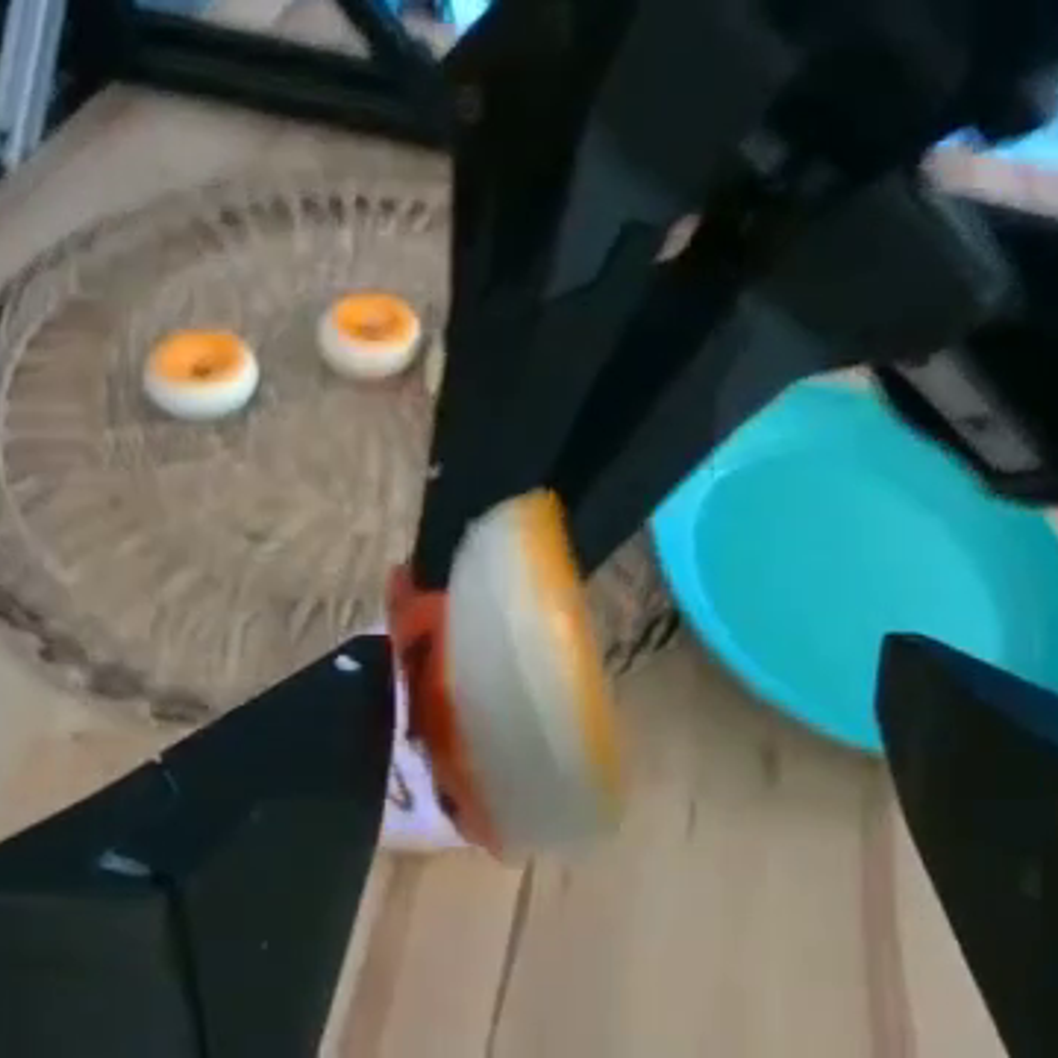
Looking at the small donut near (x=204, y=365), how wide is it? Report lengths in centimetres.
~4.8 cm

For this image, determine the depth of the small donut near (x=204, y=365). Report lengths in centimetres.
~43.0 cm

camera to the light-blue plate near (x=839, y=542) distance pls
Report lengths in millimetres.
~437 mm

